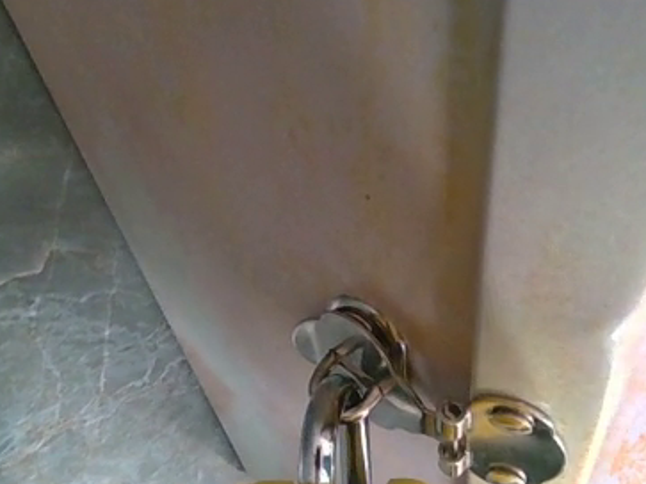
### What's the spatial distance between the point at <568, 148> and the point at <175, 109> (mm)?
It comes to 46 mm.

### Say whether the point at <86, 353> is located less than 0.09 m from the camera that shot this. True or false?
False.

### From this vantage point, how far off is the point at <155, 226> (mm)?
It's about 111 mm away.

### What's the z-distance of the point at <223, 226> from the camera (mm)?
Looks like 93 mm.

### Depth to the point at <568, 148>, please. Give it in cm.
5 cm.

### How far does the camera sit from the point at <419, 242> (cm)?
Maybe 7 cm.

